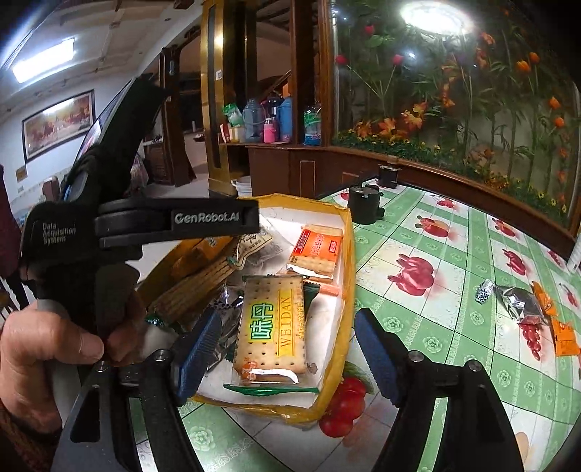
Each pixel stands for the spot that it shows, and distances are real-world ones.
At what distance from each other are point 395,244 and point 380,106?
1210 mm

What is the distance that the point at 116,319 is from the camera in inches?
3.78

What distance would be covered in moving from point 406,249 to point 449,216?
24.6 cm

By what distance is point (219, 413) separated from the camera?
0.432 feet

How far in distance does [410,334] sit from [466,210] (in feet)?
1.640

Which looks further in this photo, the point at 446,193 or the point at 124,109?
the point at 446,193

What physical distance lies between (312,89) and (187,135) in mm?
3054

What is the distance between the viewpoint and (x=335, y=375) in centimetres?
11.7

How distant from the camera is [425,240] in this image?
335mm

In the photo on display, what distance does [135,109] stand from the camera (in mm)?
78

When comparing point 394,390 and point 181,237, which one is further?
point 181,237

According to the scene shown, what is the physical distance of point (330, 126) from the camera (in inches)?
51.56

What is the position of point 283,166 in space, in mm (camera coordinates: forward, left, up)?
(1469, 23, 585)

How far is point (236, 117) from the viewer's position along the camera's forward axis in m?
1.632

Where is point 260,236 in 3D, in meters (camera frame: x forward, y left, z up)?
(0.259, 0.031, 0.016)

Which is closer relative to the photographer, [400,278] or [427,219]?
[400,278]

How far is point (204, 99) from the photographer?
1.784 m

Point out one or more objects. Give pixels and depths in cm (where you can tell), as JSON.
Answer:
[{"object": "small spotted packet", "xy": [482, 291]}, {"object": "orange cracker packet", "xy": [316, 251], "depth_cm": 26.9}, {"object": "silver packet", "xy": [519, 301]}, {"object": "yellow cardboard box", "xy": [346, 254], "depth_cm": 23.7}, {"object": "green-labelled cracker packet", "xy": [272, 326], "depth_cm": 15.1}, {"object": "black cylinder", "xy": [363, 203], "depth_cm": 36.4}]
